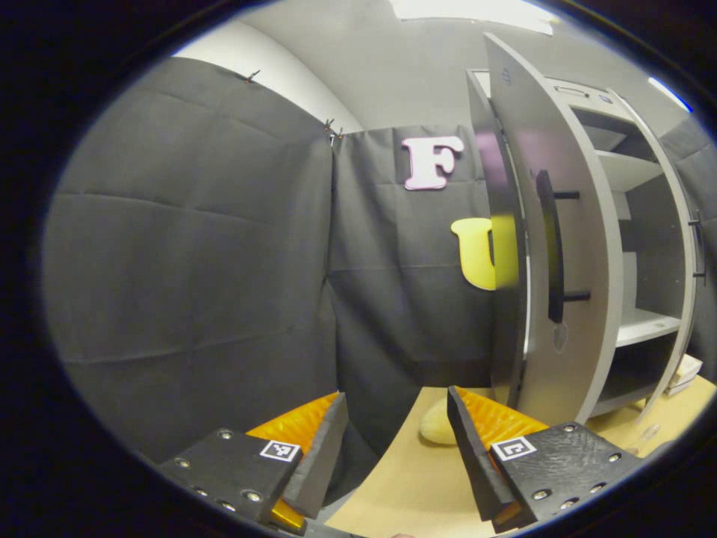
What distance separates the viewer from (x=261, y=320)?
625mm

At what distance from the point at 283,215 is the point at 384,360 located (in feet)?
2.26

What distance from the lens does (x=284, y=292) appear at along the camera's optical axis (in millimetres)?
713

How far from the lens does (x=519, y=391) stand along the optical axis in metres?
0.32

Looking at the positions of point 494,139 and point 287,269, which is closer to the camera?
point 494,139

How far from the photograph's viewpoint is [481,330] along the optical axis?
732 mm

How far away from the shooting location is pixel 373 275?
2.865 feet

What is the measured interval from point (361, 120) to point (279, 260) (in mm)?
2351

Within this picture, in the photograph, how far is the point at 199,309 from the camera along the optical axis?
1.529 feet

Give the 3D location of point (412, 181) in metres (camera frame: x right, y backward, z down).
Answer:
(0.209, -0.890, -0.402)

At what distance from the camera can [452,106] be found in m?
1.74

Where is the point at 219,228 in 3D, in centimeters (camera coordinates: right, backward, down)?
(-35.8, -53.1, -11.7)

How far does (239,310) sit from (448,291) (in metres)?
0.67

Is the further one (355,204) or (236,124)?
(355,204)

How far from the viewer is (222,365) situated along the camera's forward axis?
1.599 feet

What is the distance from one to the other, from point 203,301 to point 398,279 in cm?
63.5

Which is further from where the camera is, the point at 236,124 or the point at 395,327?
the point at 395,327
